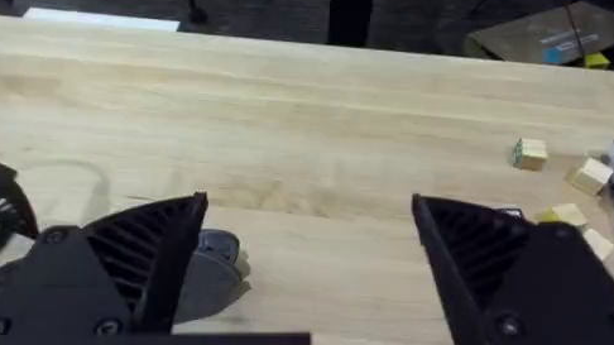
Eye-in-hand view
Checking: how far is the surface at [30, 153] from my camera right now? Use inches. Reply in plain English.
Seen from the camera, the surface at [30, 153] lies at a depth of 23.9 in.
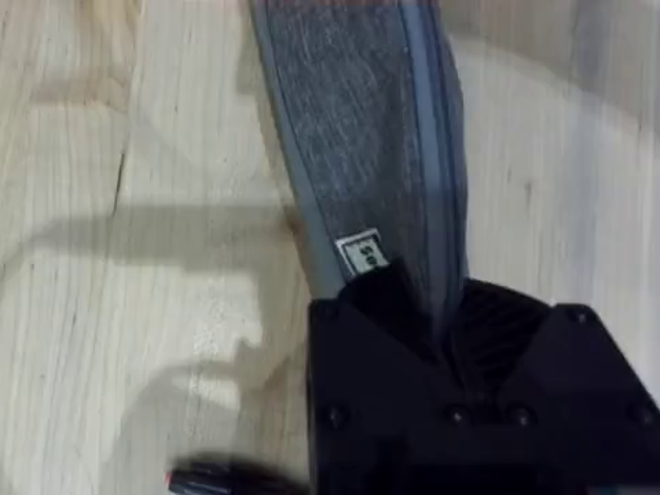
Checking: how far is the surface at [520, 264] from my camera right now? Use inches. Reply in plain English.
Seen from the camera, the surface at [520, 264] lies at a depth of 10.8 in.
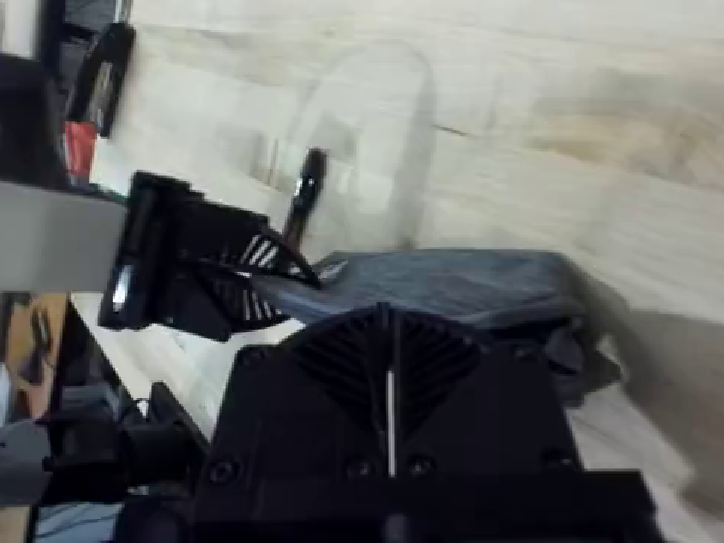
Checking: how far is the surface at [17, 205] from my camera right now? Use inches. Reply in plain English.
Seen from the camera, the surface at [17, 205] lies at a depth of 11.3 in.
